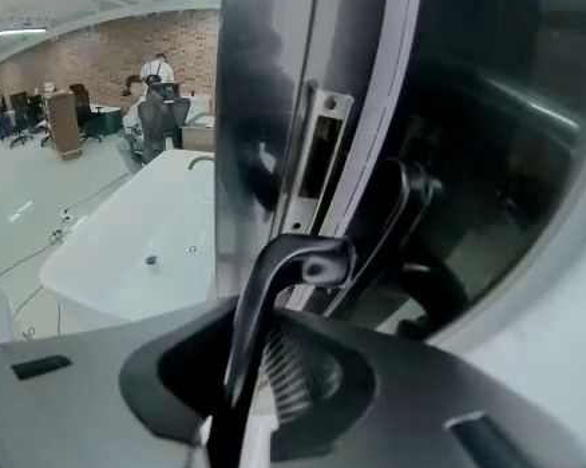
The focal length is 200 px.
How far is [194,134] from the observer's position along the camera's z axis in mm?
1839

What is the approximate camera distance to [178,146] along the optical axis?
74.51 inches

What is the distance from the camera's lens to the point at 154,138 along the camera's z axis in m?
1.580

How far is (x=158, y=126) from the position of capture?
1532 mm

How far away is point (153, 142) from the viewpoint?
159.9 centimetres

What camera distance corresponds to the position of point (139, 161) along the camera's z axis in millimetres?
1838

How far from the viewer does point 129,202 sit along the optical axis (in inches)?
42.69
